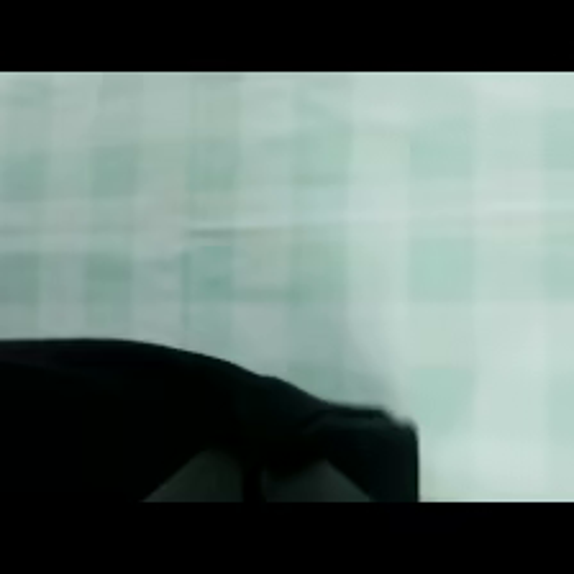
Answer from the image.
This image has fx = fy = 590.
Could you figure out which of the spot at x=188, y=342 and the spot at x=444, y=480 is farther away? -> The spot at x=188, y=342.
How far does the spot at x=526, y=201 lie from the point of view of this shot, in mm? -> 362 mm.
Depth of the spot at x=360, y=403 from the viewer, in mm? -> 380 mm.
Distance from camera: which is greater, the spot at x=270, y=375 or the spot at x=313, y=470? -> The spot at x=270, y=375.
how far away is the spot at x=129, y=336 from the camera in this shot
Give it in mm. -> 430 mm.
